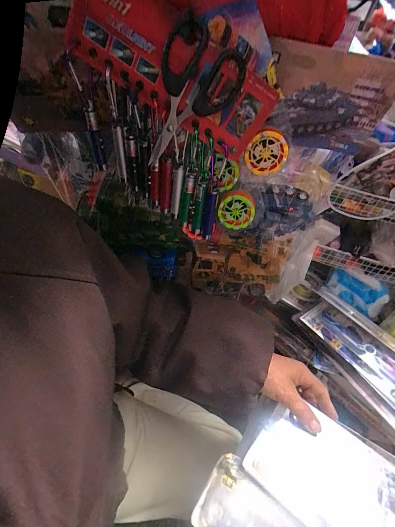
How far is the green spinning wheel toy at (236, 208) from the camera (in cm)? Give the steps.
Edge pixels: (236, 190), (236, 230)
True span ≈ 4.7 cm
Apparent span = 230 - 190 = 40 px
Focal length ≈ 270 px
Distance = focal length · true span / apparent span = 270 · 4.7 / 40 = 31.7 cm
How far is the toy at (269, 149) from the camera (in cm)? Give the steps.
Edge pixels: (266, 128), (266, 176)
True span ≈ 4.6 cm
Apparent span = 176 - 128 = 48 px
Distance = focal length · true span / apparent span = 270 · 4.6 / 48 = 25.9 cm
